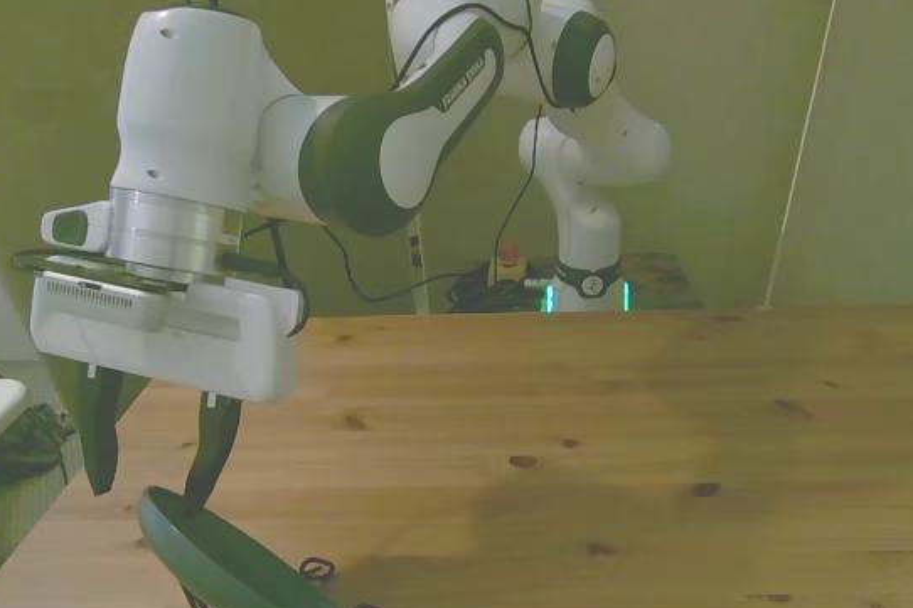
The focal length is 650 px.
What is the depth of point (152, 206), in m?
0.416
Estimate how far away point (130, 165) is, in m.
0.419
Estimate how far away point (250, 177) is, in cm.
48.0
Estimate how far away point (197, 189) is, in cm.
42.5
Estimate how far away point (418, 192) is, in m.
0.473
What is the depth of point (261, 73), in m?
0.456
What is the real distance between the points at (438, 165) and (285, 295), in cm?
15.6
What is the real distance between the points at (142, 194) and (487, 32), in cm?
31.4
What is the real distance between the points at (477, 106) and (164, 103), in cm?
24.4
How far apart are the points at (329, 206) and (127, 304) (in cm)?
15.7
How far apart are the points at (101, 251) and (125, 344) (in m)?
0.065
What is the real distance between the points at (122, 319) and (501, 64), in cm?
37.8
